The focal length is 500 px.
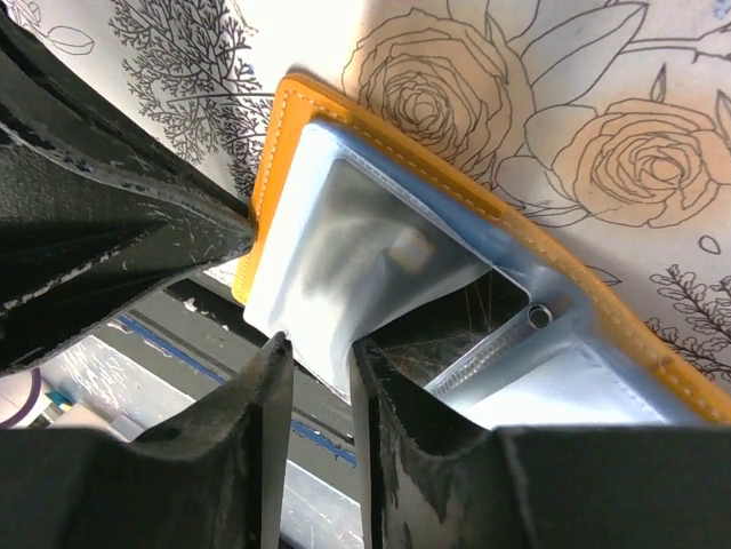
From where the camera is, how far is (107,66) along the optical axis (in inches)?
5.47

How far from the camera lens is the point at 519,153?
10.2 centimetres

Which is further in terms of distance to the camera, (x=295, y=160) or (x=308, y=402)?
(x=308, y=402)

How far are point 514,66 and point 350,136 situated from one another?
36 mm

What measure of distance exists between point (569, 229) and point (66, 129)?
101 millimetres

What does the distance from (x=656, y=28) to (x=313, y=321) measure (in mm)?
110

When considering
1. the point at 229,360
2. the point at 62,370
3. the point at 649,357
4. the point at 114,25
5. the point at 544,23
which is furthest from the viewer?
the point at 62,370

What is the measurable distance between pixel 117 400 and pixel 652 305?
479 mm

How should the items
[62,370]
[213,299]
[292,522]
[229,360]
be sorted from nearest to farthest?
[213,299] < [229,360] < [292,522] < [62,370]

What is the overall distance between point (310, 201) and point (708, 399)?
0.097 m

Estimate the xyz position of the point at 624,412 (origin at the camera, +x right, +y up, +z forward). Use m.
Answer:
(0.055, -0.030, 0.110)

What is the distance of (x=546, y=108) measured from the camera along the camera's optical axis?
0.305 feet

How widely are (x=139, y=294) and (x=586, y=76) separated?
115mm

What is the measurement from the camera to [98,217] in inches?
4.24

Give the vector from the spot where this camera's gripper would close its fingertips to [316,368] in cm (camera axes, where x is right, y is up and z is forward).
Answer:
(-0.3, -1.2, 2.0)

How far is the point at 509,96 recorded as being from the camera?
3.72 inches

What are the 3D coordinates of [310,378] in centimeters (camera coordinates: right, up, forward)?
(-2.5, -4.6, 21.9)

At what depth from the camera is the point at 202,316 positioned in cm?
22.9

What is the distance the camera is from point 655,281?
10.8 cm

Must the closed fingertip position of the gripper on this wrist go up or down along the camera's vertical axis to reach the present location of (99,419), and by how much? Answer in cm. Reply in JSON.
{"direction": "down", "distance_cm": 15.4}

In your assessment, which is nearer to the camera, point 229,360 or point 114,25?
point 114,25

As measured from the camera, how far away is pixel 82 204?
4.00 inches

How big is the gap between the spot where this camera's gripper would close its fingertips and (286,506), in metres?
0.325

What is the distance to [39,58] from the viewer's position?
90mm

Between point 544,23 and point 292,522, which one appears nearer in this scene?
point 544,23

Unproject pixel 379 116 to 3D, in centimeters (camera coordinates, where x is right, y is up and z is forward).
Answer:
(0.3, 3.5, 11.0)

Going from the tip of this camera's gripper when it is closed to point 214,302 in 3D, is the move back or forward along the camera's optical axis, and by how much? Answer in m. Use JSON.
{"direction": "forward", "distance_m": 0.072}
